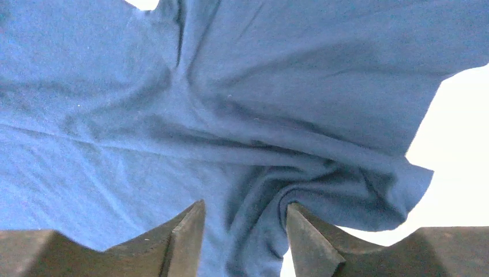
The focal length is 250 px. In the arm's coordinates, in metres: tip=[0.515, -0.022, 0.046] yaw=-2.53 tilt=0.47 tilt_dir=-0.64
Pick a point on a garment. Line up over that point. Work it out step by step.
Garment: at (245, 105)
Spot straight below the gripper: (252, 179)
Error right in the picture: about -0.004 m
Error up in the picture: about 0.053 m
Picture right, in the arm's axes = (cos(yaw), sin(yaw)) = (cos(-2.53), sin(-2.53)) = (-0.819, -0.574)
Picture up, in the arm's axes = (-sin(yaw), cos(yaw)) = (0.574, -0.819)
Move = error right * picture right + error up * picture up = -0.004 * (-0.819, -0.574) + 0.053 * (0.574, -0.819) = (0.034, -0.041) m
Goal = tip + move = (0.515, -0.022) + (0.034, -0.041) = (0.549, -0.063) m
Length of the move = sqrt(0.034^2 + (-0.041)^2) = 0.053 m
Lined up to begin with (within 0.02 m)? 0.053 >= 0.02, so no
